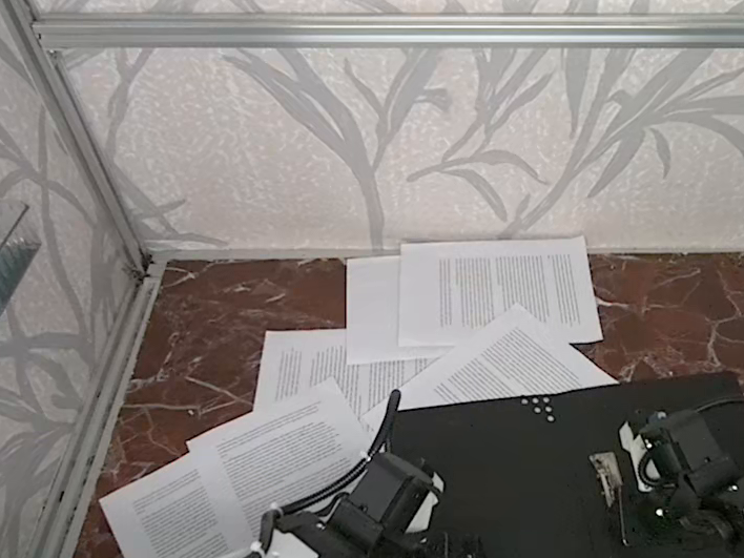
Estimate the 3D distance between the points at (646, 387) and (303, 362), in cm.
49.2
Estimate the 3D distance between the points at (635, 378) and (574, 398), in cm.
9.3
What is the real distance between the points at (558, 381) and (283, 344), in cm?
40.1
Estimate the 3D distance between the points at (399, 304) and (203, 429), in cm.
33.0
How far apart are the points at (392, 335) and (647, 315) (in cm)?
38.5
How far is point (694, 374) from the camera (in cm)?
110.2
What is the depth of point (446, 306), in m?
1.173
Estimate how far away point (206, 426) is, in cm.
103.2
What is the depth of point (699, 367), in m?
1.107
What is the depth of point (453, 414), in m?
1.060
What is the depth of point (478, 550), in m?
0.797
